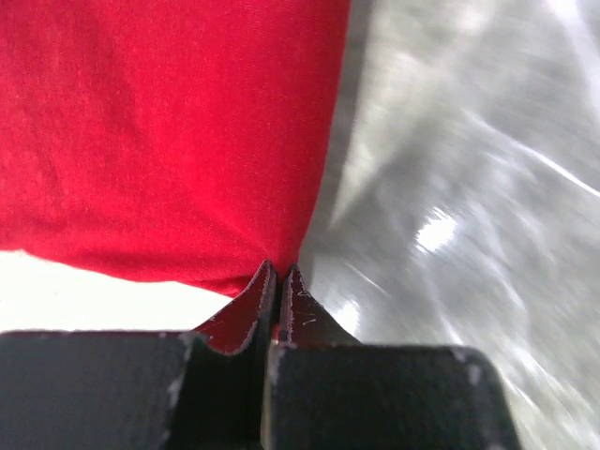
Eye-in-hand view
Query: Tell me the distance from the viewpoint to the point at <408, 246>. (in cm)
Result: 15.3 centimetres
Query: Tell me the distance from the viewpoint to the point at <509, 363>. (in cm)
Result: 15.6 centimetres
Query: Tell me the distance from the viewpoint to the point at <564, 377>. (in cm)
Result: 15.1 centimetres
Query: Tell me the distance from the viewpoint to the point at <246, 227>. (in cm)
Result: 16.1 centimetres
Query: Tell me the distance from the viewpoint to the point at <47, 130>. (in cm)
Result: 17.6 centimetres
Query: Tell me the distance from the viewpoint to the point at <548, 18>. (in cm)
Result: 12.0 centimetres
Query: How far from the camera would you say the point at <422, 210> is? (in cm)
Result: 14.8 centimetres
